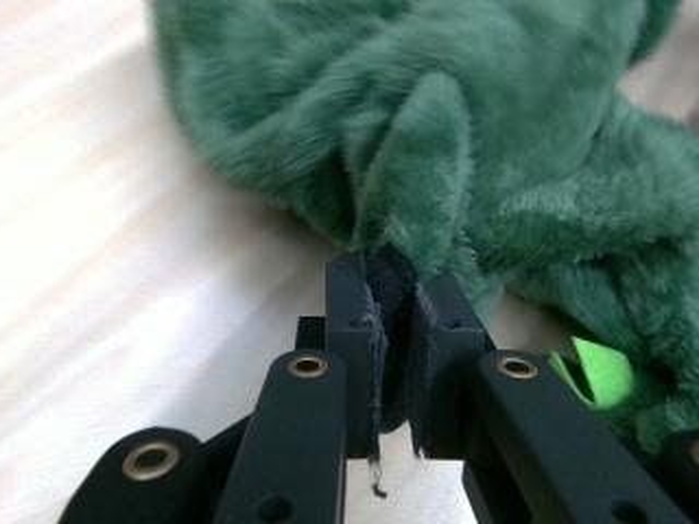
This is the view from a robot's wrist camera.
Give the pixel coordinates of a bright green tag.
(601,372)
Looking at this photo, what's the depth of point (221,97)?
6 inches
